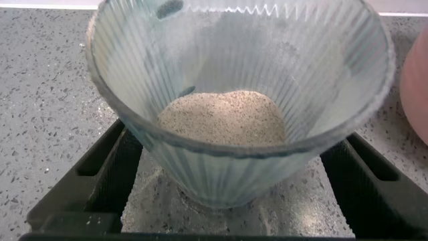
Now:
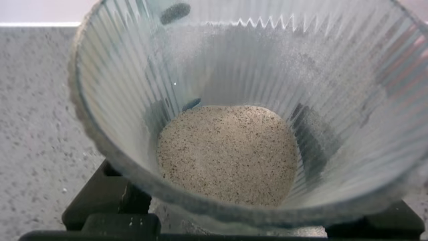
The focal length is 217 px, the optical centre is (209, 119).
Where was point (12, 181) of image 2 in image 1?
out of view
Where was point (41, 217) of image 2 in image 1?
[20, 198]
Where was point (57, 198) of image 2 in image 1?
[38, 178]
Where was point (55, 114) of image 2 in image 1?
[40, 94]
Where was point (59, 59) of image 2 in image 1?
[45, 40]
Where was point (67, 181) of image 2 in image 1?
[50, 161]
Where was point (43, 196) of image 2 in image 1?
[24, 177]
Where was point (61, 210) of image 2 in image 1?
[43, 190]
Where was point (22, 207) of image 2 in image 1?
[0, 188]
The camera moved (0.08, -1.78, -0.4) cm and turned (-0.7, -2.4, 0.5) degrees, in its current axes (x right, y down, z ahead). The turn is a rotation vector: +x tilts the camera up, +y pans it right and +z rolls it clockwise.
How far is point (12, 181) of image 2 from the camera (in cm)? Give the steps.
In image 1: out of view, so can't triangulate
Depth by eye ≈ 16.3 cm
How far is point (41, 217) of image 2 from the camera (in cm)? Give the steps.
In image 1: (20, 198)
Lens distortion: small
Corrected for the turn = (20, 198) rotated by (0.7, 2.4, -0.5) degrees = (37, 194)
Parallax in y = 194 − 217 = -23 px
Pixels from centre = 194 − 119 = 75 px
Depth = (focal length × move down − pixels from centre × move ahead) / parallax = (217 × (-1.78) − 75 × (-0.4)) / (-23) = (-386.26 − (-30)) / (-23) = -356.26 / (-23) = 15.5 cm
